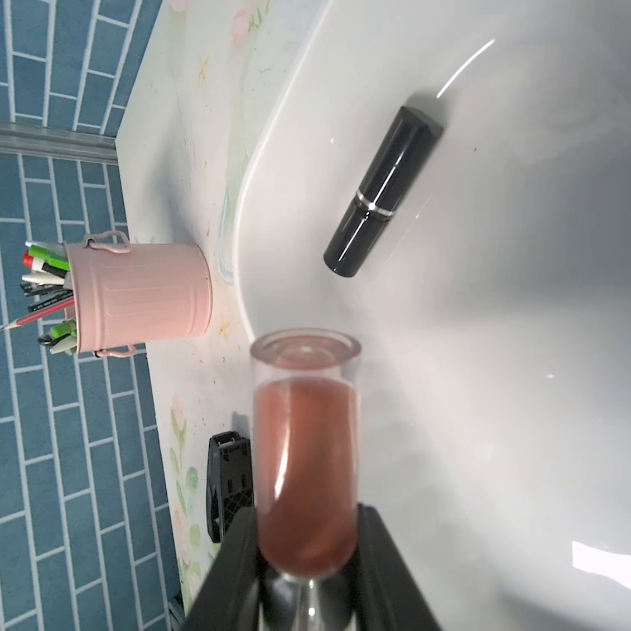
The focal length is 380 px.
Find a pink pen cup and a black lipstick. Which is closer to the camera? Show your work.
Pink pen cup: at (142, 288), depth ≈ 33.5 cm
Black lipstick: at (413, 132), depth ≈ 14.8 cm
Comparison: 14.8 < 33.5
Closer to the camera: black lipstick
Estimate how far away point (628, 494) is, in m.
0.123
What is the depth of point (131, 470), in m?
0.624
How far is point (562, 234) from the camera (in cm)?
13.1
